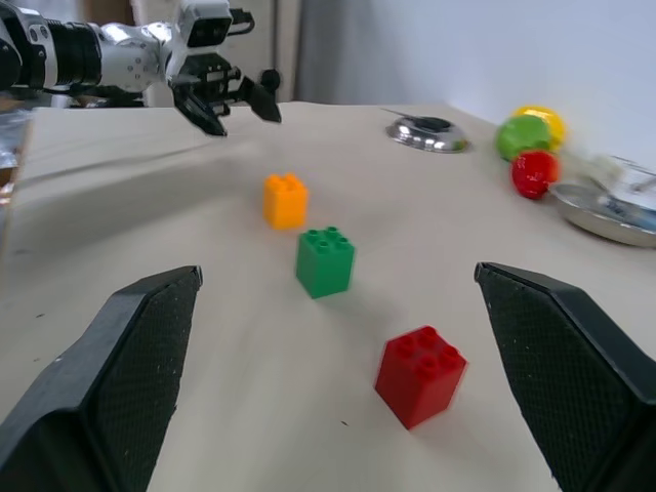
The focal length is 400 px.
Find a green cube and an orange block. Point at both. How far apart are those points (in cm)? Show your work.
Green cube: at (324, 255), depth ≈ 28.1 cm
Orange block: at (285, 194), depth ≈ 35.6 cm
Offset in the image plane ≈ 6.2 cm
Depth offset = 35.6 − 28.1 = 7.5 cm
Total distance = √(offset in the image plane² + depth offset²) = √(6.2² + 7.5²) = 9.7 cm
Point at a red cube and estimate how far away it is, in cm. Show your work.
Pixel: (420, 374)
Edges: (392, 339), (446, 407)
Size in the image = √((446 − 392)² + (407 − 339)²) = 87 px
Real size ≈ 4.7 cm
Depth = focal length × real size / size in the image = 400 × 4.7 / 87 = 21.6 cm
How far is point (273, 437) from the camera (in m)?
0.197
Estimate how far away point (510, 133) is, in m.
0.618
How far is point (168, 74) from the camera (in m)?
0.395
